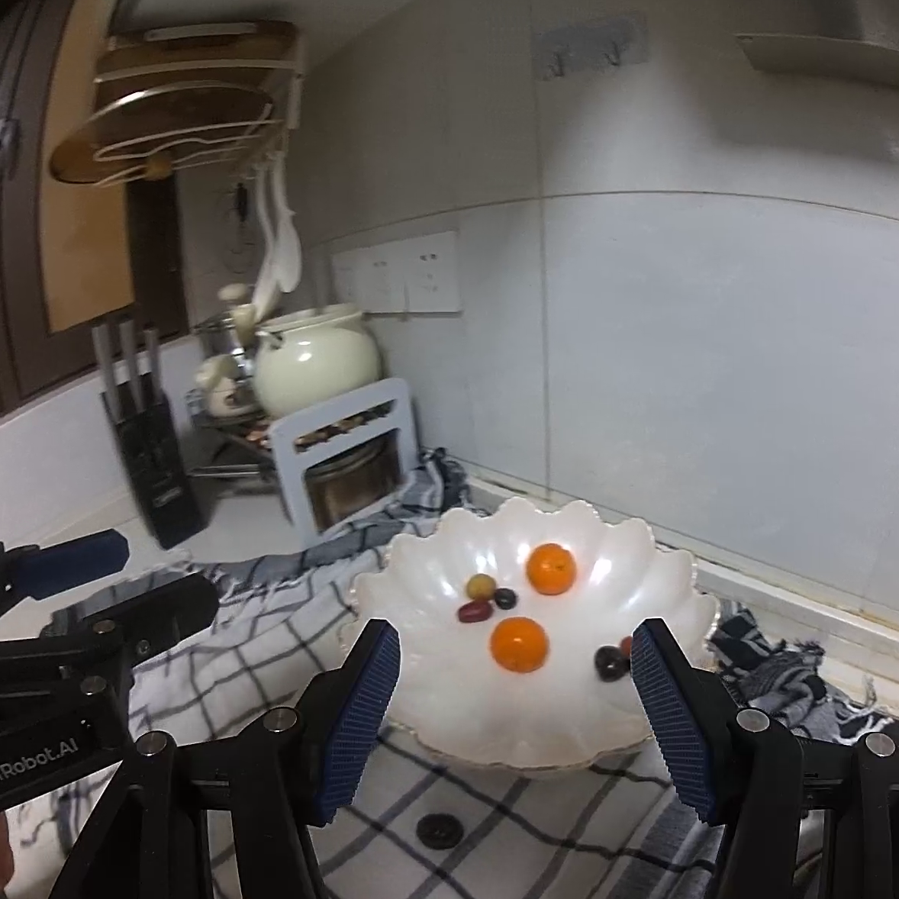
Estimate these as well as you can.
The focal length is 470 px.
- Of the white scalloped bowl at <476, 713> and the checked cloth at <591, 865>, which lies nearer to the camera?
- The checked cloth.
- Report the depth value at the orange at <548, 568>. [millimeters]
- 415 millimeters.
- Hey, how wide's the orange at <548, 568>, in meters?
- 0.045 meters.
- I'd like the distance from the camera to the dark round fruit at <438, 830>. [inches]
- 8.9 inches.
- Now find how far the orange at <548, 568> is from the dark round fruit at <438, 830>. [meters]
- 0.244 meters.
